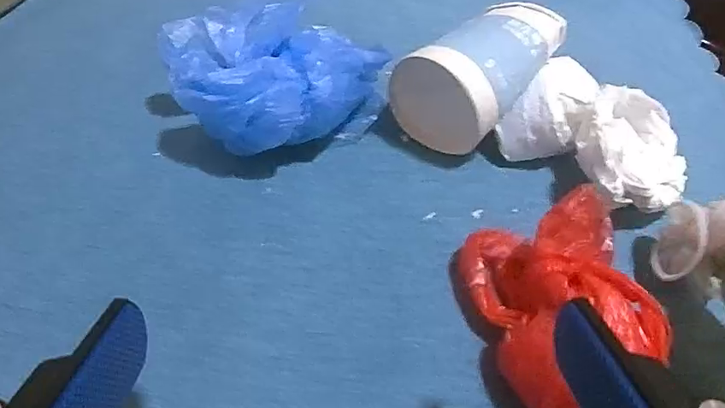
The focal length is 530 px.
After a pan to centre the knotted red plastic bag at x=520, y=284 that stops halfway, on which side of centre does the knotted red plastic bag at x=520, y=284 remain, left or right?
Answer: right
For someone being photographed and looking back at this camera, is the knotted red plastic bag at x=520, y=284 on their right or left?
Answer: left
